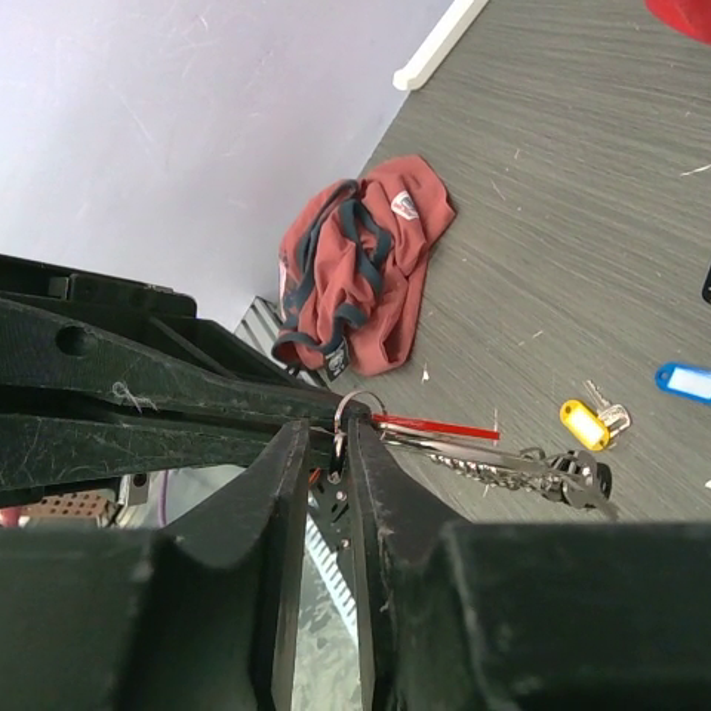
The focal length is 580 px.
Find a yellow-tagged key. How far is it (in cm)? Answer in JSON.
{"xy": [578, 418], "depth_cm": 45.1}
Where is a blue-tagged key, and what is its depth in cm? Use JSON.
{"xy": [704, 385], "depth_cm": 39.1}
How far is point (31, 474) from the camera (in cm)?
14.3
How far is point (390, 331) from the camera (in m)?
0.618
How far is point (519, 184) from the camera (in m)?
0.576
